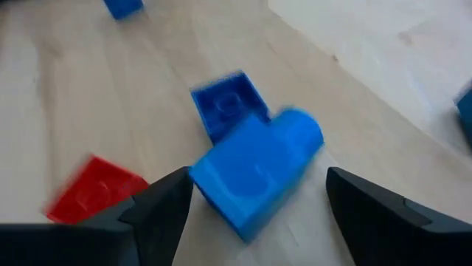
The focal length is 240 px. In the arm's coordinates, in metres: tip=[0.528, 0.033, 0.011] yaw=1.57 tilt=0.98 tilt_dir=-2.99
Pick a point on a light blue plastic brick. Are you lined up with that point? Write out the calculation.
Light blue plastic brick: at (254, 174)
Going straight down, the gripper lands at: (259, 174)
Gap right in the image ~ 0.000 m
Gap up in the image ~ -0.008 m
Image right, in the arm's axes = (cos(yaw), sin(yaw)) = (cos(1.57), sin(1.57)) = (0.001, 1.000)
Image up, in the arm's axes = (-sin(yaw), cos(yaw)) = (-1.000, 0.001)
Move = gap right * image right + gap up * image up = 0.000 * (0.001, 1.000) + (-0.008) * (-1.000, 0.001) = (0.008, 0.000) m
Goal = tip + move = (0.528, 0.033) + (0.008, 0.000) = (0.536, 0.033) m
Length of the move = sqrt(0.008**2 + 0.000**2) = 0.008 m
Lined up (within 0.02 m)? 0.008 < 0.02, so yes
